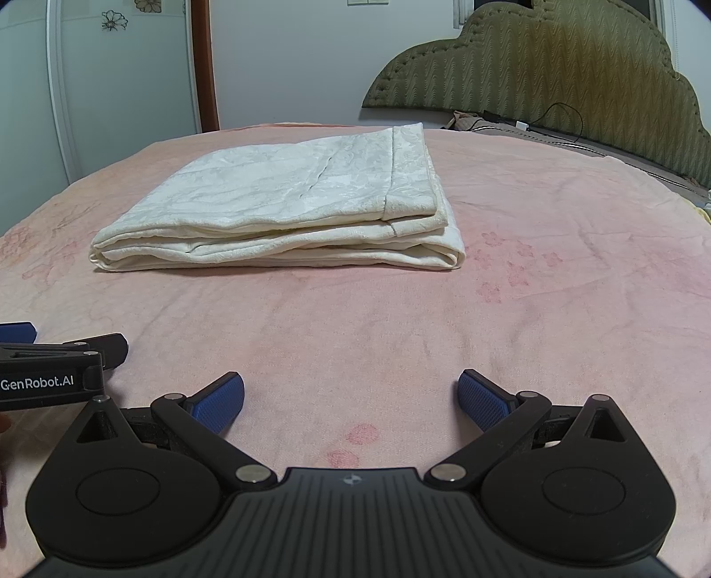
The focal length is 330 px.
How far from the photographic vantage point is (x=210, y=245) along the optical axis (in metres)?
0.199

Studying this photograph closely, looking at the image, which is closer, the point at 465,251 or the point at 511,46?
the point at 465,251

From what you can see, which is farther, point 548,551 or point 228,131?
point 228,131

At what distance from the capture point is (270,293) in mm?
192

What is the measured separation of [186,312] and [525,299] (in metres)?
0.206

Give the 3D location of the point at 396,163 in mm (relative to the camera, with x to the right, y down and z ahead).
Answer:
(36, -119, 275)

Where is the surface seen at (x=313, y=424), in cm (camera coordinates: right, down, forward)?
(-1.7, 5.2, 12.7)

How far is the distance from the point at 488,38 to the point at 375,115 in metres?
0.601

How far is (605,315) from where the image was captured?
0.172 metres

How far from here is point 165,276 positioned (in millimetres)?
207

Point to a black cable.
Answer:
[581, 120]

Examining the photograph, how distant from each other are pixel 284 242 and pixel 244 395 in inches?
3.92

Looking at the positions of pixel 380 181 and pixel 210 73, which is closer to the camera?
pixel 380 181

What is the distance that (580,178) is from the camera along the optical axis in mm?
403

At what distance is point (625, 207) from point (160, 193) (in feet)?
1.830

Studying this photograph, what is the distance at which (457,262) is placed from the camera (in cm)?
21.3

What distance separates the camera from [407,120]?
1.247m

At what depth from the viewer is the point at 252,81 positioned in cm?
121.5
